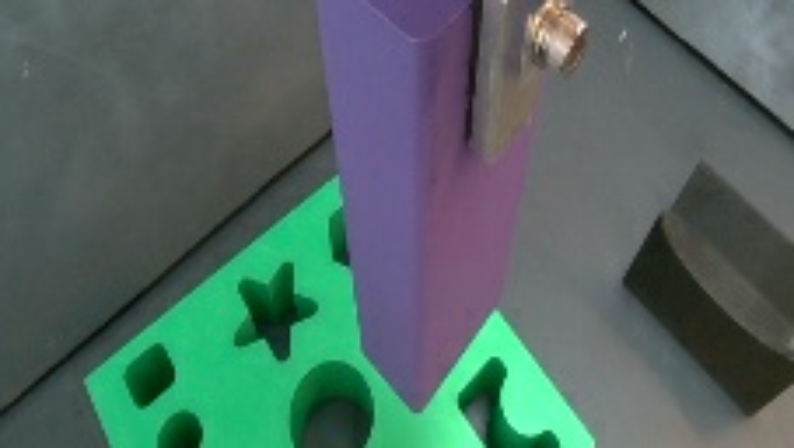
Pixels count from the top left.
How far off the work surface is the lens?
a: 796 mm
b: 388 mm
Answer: b
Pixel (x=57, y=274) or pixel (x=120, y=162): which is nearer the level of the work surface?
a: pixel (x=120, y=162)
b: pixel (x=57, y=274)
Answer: b
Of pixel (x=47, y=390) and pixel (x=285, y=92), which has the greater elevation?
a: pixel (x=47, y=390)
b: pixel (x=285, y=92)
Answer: b
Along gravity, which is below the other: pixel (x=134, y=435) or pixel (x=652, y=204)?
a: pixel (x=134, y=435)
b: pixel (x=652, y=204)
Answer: b
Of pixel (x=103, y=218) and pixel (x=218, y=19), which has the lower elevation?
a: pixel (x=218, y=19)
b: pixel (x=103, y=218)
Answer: b
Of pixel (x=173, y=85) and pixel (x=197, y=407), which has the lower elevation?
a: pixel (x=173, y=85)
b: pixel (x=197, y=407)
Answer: b
